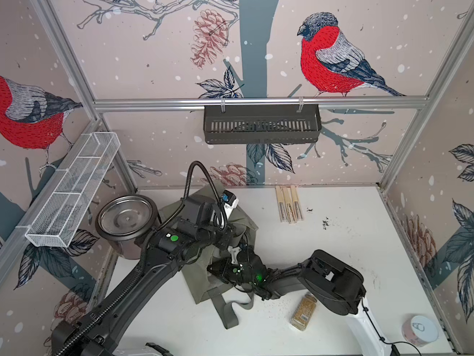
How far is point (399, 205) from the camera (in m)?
1.148
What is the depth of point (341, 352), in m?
0.786
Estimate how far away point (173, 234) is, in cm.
54.8
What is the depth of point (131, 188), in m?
1.246
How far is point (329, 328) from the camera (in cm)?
83.0
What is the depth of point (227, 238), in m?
0.677
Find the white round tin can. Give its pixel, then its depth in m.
(417, 330), 0.774 m
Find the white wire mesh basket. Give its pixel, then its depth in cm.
(83, 174), 84.5 cm
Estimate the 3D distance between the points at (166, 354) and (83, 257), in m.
0.494
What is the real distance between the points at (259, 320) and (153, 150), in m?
0.793
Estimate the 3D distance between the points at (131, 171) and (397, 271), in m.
1.175
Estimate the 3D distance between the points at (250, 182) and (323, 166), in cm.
34.5
